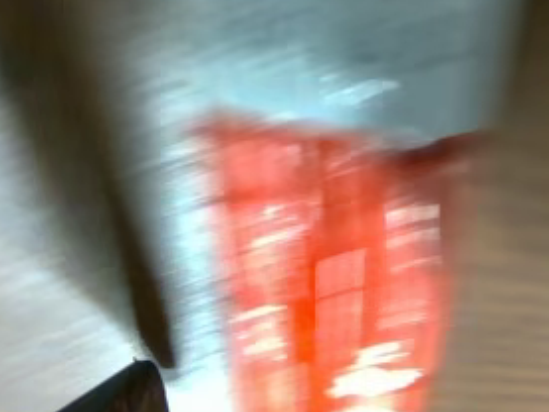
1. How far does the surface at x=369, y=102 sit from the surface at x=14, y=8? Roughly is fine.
4 centimeters
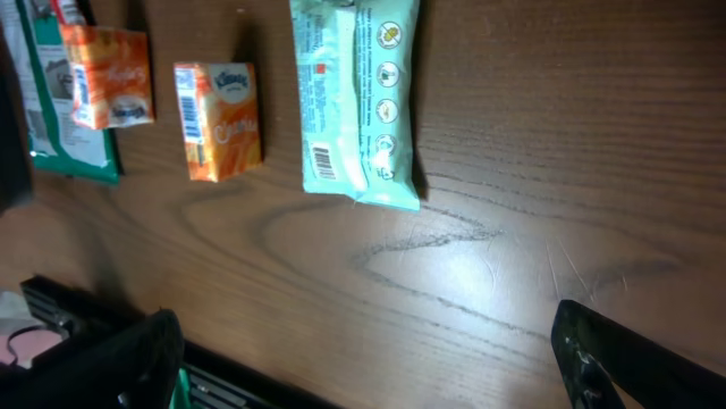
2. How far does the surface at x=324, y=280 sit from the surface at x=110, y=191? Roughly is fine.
27 centimeters
